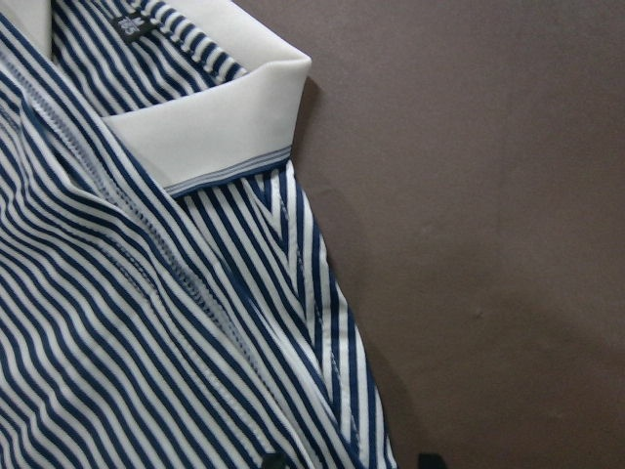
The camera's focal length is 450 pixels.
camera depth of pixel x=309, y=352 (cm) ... 16.5
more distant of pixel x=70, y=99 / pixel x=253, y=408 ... pixel x=70, y=99
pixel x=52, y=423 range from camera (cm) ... 17.8
